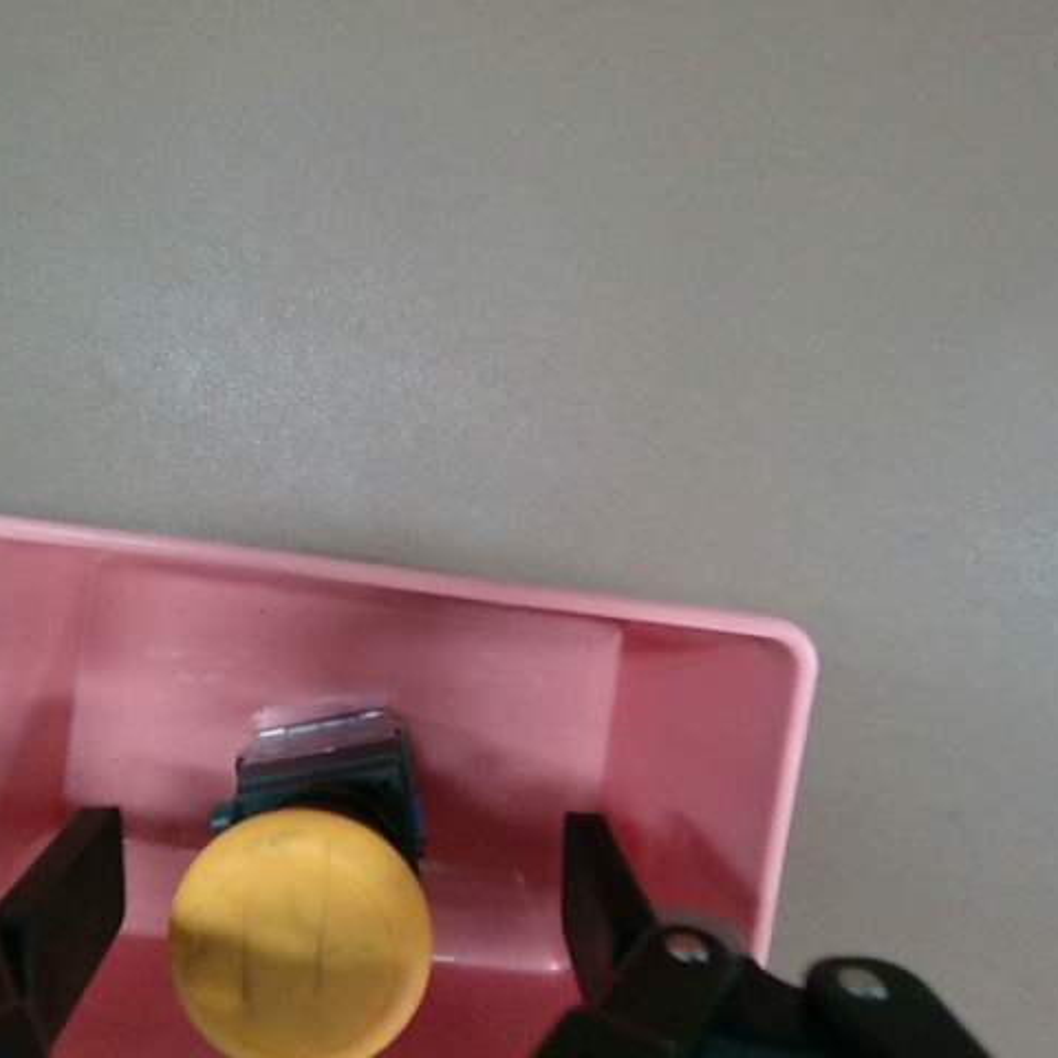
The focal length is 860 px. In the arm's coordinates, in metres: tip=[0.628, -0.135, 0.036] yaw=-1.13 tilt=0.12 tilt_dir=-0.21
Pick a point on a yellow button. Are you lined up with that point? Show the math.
Yellow button: at (300, 920)
Where the gripper would land: (350, 842)
Gap right in the image ≈ -0.009 m
Gap up in the image ≈ 0.005 m (as if seen from straight overhead; perspective puts the point's pixel below the landing spot)
Image right, in the arm's axes = (cos(yaw), sin(yaw)) = (cos(-1.13), sin(-1.13)) = (0.427, -0.904)
Image up, in the arm's axes = (-sin(yaw), cos(yaw)) = (0.904, 0.427)
Move = gap right × image right + gap up × image up = -0.009 × (0.427, -0.904) + 0.005 × (0.904, 0.427) = (0.001, 0.010) m
New position = tip + move = (0.628, -0.135) + (0.001, 0.010) = (0.629, -0.125) m
Distance to move = √(0.001² + 0.010²) = 0.010 m
Lined up (within 0.02 m)? 0.010 < 0.02, so yes
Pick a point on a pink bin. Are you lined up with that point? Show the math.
Pink bin: at (76, 666)
Where the gripper would land: (350, 842)
Gap right in the image ≈ -0.063 m
Gap up in the image ≈ 0.029 m
Image right, in the arm's axes = (cos(yaw), sin(yaw)) = (cos(-1.13), sin(-1.13)) = (0.427, -0.904)
Image up, in the arm's axes = (-sin(yaw), cos(yaw)) = (0.904, 0.427)
Move = gap right × image right + gap up × image up = -0.063 × (0.427, -0.904) + 0.029 × (0.904, 0.427) = (-0.001, 0.069) m
New position = tip + move = (0.628, -0.135) + (-0.001, 0.069) = (0.627, -0.066) m
Distance to move = √((-0.001)² + 0.069²) = 0.069 m
Lined up (within 0.02 m)? 0.069 ≥ 0.02, so no
